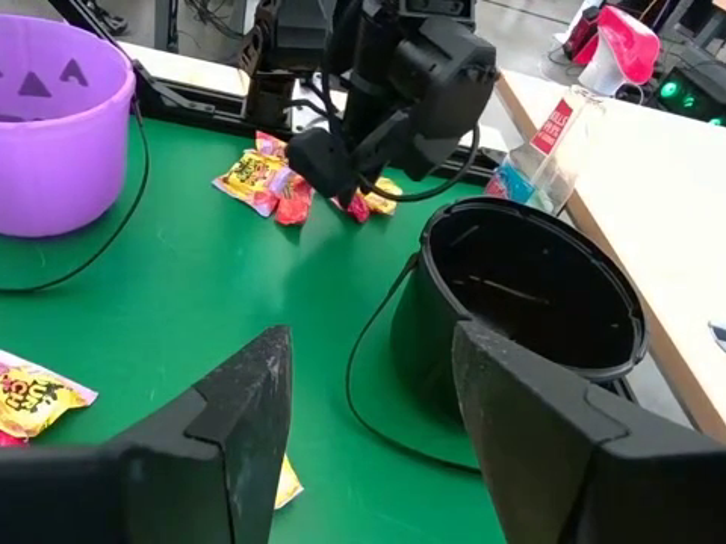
Give me the range from the camera to the spot at pixel (642, 269). Answer in mm. Answer: Roughly 645 millimetres.
What depth does the camera see the spot at pixel (43, 392) at (mm)? Answer: The spot at pixel (43, 392) sits about 309 millimetres away.
distance from the spot at pixel (521, 247) to the spot at pixel (312, 522) (mm)? Answer: It's about 291 millimetres.
Need depth of the spot at pixel (481, 363) from the camera. Answer in mm. Answer: That's 91 millimetres.
